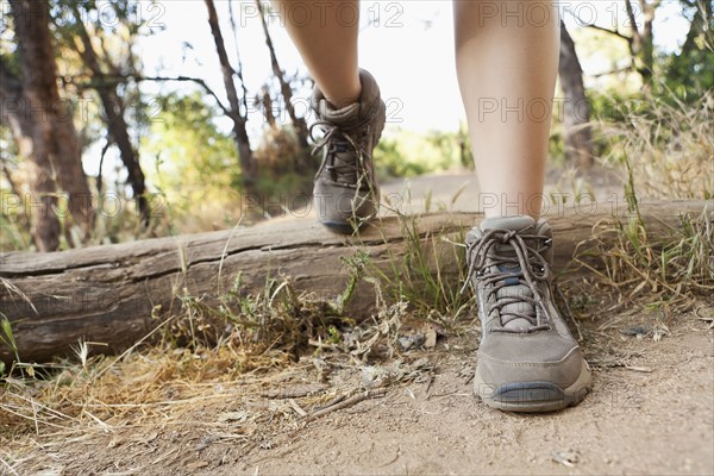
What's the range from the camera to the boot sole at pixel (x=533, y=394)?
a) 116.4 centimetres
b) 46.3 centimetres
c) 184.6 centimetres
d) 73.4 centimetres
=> d) 73.4 centimetres
